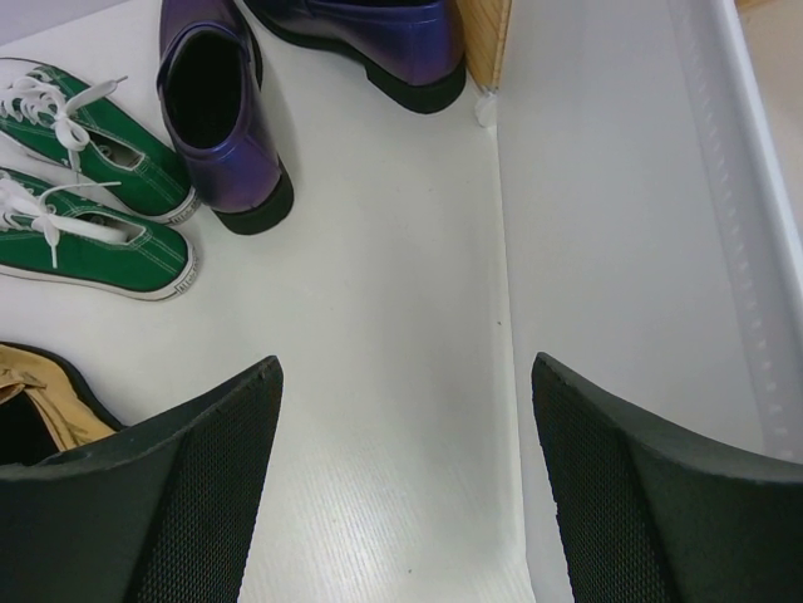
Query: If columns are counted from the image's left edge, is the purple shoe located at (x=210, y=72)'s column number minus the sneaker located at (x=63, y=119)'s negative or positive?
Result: positive
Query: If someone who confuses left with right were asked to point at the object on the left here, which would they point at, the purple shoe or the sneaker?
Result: the purple shoe
